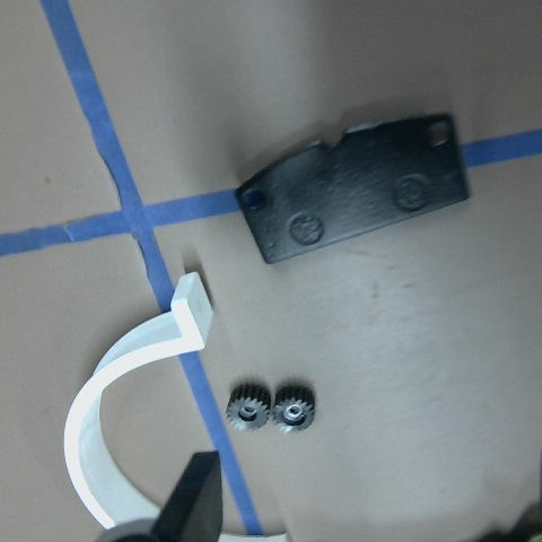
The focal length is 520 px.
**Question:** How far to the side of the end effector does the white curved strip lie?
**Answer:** 8.2 centimeters to the left.

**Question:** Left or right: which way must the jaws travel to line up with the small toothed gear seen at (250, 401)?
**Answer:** Left.

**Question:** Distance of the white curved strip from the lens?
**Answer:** 22.8 centimeters.

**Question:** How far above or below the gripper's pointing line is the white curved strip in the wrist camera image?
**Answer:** 2.4 centimeters up.

